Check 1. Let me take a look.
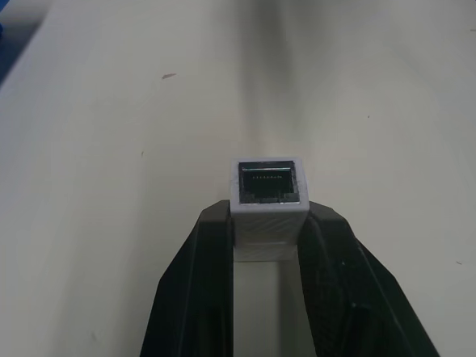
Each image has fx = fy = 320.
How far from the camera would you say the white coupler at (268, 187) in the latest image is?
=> 8.4 cm
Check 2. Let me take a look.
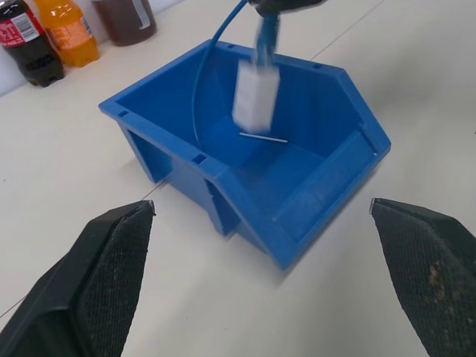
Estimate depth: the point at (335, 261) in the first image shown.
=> 6.7 cm
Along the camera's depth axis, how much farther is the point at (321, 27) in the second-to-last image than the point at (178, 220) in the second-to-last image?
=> 5.9 cm
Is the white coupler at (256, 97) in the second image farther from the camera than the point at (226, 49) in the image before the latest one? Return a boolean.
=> true
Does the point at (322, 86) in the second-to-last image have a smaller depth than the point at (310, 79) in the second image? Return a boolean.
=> true
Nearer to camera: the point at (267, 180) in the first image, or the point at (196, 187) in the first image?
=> the point at (267, 180) in the first image
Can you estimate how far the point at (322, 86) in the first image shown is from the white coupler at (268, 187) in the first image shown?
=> 8.4 cm
